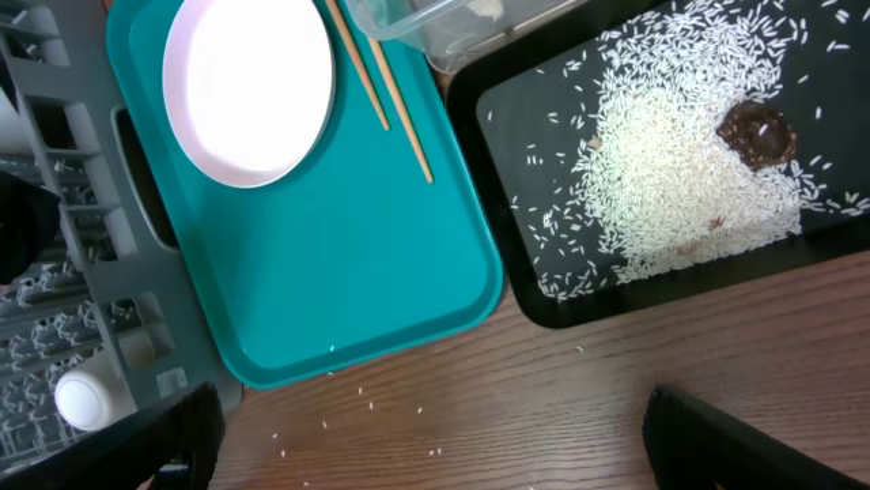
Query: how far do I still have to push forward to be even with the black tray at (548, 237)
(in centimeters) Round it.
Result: ~22 centimeters
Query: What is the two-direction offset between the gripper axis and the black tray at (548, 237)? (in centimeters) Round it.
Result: 8 centimeters right / 6 centimeters down
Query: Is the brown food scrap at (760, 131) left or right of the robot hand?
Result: right
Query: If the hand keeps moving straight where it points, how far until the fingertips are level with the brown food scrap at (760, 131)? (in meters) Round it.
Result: ~0.20 meters
